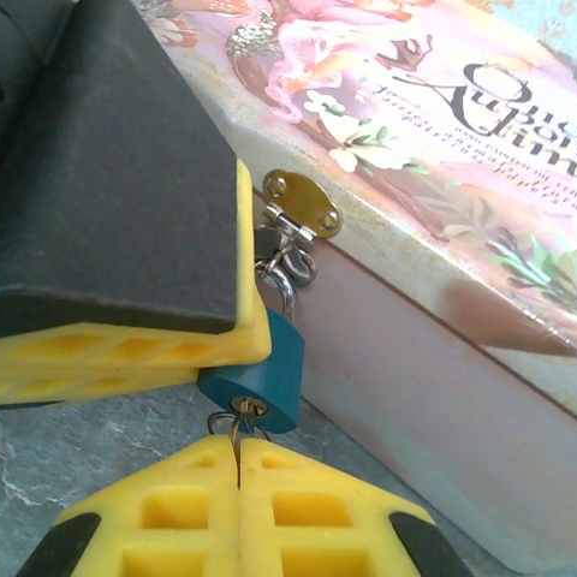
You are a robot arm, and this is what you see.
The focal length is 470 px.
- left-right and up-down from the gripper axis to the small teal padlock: Right 0.4 cm, up 1.2 cm.
